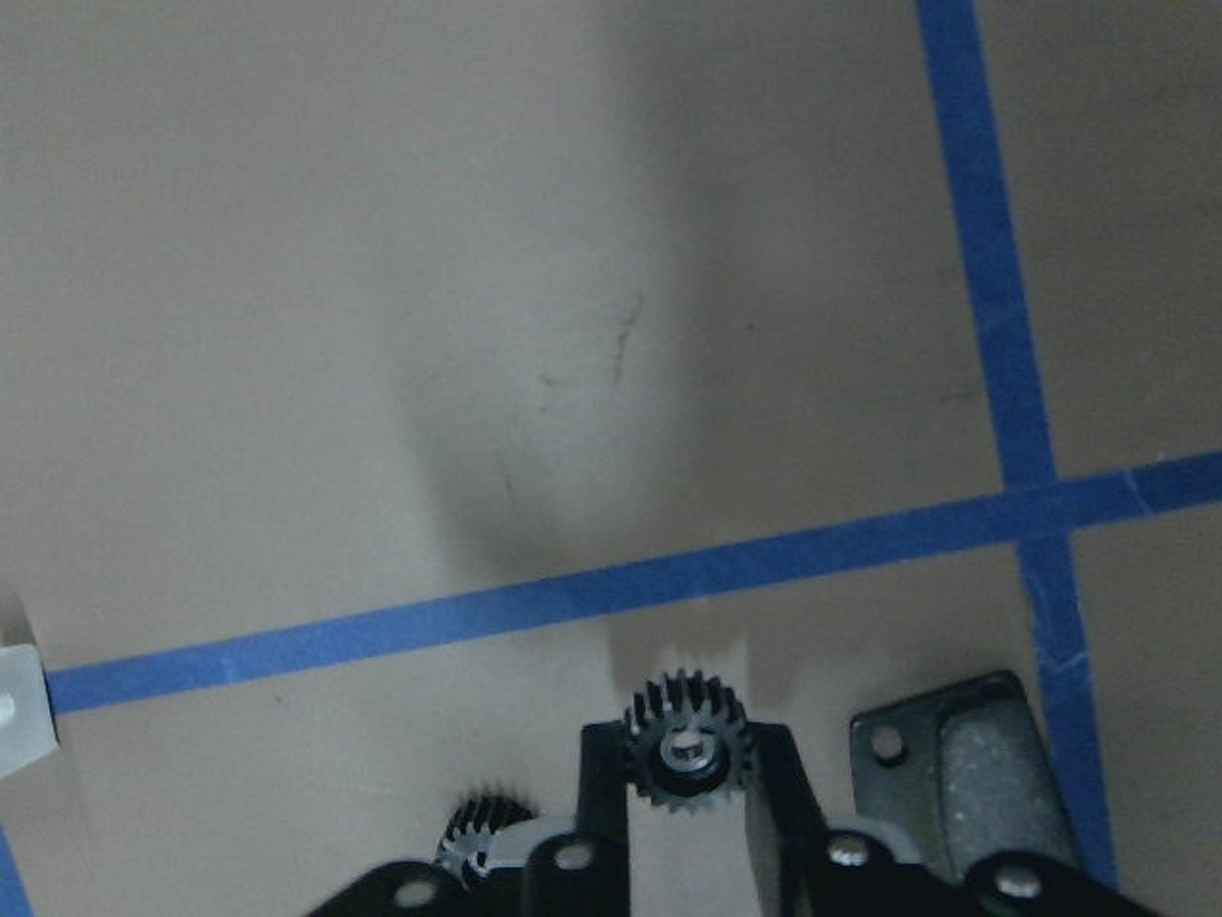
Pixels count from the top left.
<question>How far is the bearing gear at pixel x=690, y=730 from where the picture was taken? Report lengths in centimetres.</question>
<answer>around 14.5 cm</answer>
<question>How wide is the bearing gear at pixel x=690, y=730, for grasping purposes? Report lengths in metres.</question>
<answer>around 0.020 m</answer>
